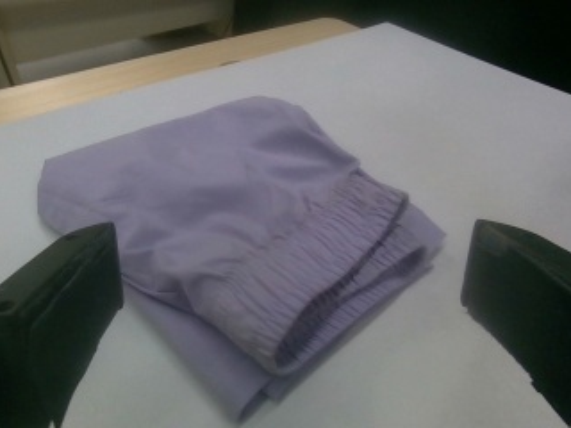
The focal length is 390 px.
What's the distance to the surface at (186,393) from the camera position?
167 millimetres
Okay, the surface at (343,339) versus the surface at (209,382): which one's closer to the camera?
the surface at (209,382)
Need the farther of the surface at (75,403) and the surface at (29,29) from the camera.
the surface at (29,29)
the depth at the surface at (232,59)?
458 millimetres
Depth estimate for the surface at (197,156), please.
258 millimetres
